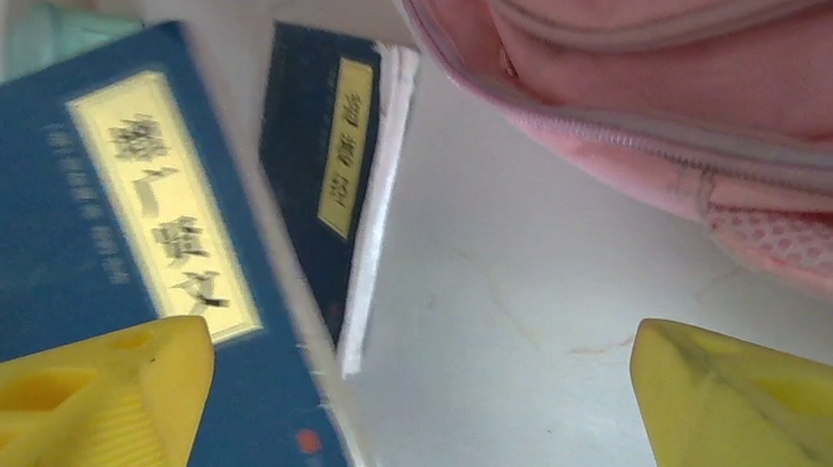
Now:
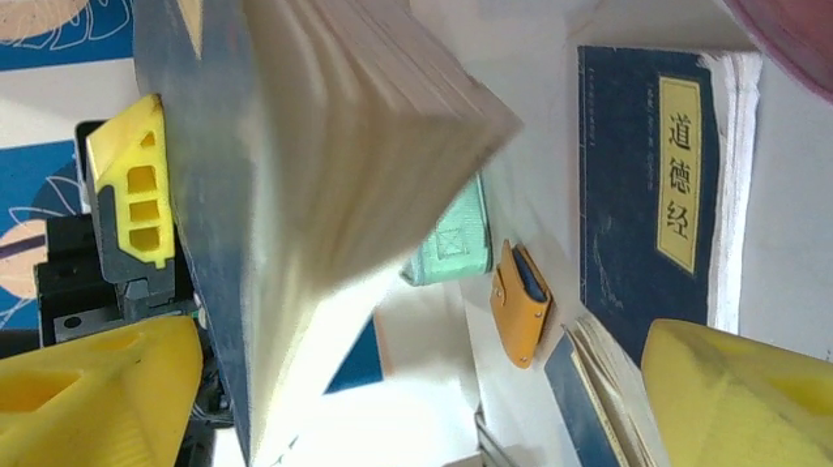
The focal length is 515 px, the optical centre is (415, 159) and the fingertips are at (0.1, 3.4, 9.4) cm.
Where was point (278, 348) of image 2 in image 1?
out of view
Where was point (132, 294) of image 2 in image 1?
out of view
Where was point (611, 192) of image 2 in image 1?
[286, 165]
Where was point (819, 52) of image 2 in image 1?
[455, 44]
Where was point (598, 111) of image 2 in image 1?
[285, 86]
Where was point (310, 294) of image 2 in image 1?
out of view
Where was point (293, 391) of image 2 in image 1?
out of view
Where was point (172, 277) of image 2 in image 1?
out of view
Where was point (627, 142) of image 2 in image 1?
[306, 117]
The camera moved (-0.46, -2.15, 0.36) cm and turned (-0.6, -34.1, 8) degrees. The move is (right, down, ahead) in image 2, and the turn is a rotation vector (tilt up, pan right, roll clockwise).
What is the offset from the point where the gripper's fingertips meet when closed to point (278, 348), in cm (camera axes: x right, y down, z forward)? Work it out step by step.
Same point in image 1: out of view, so can't triangulate
Estimated depth ≈ 10.1 cm
Right of the camera = (x - centre x) × depth / focal length = (278 - 415) × 10.1 / 515 = -2.7 cm
Down from the camera = (y - centre y) × depth / focal length = (348 - 159) × 10.1 / 515 = 3.7 cm
From the fingertips = (right, down, depth) - fingertips = (-2.7, 3.7, 10.1) - (0.1, 3.4, 9.4) = (-2.8, 0.3, 0.7) cm
If I closed now, would that point be between the fingertips? maybe
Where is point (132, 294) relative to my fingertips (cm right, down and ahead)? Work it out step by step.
Same point in image 1: out of view, so can't triangulate
Estimated depth ≈ 19.8 cm
Right of the camera ≈ -11.0 cm
Down from the camera ≈ 5.3 cm
From the fingertips = (right, down, depth) - fingertips = (-11.0, 5.3, 19.8) - (0.1, 3.4, 9.4) = (-11.1, 1.9, 10.4) cm
If I closed now, would that point be between the fingertips? no
